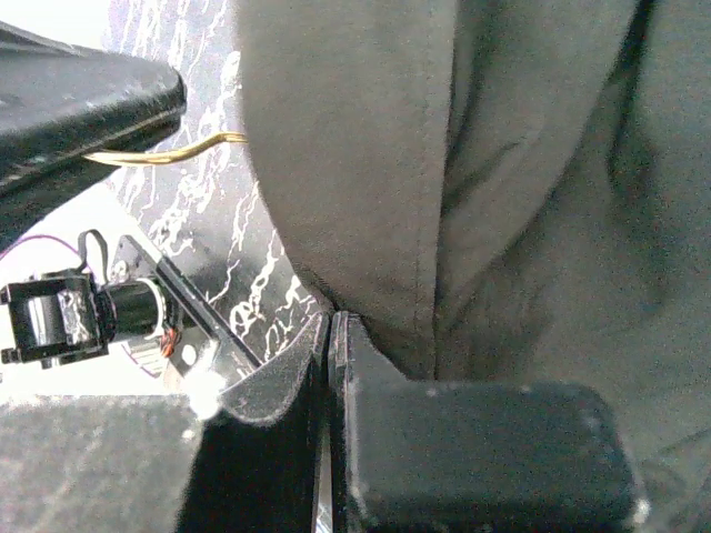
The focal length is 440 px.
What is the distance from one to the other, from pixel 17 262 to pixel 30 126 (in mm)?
745

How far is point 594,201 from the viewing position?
22.8 cm

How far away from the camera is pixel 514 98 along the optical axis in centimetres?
20.5

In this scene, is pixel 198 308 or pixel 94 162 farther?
pixel 198 308

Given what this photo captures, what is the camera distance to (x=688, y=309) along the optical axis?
208 mm

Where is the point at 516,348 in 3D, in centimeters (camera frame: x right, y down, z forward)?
(9.3, 4.5, 25.3)

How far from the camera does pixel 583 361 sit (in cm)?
23.2

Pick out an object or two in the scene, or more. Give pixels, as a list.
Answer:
- hanger [183, 151]
- hanging shirt [368, 167]

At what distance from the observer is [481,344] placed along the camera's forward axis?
0.261 m

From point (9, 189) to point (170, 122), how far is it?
4.0 cm

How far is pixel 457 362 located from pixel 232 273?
0.758 ft

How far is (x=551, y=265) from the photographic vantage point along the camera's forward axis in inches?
9.45

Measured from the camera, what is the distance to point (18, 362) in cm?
33.3

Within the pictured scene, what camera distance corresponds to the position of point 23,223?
0.296 feet

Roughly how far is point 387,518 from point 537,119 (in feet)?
0.708

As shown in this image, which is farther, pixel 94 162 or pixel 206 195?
pixel 206 195

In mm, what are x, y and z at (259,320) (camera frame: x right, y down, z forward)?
(-86, 44, 390)

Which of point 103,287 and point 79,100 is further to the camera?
point 103,287
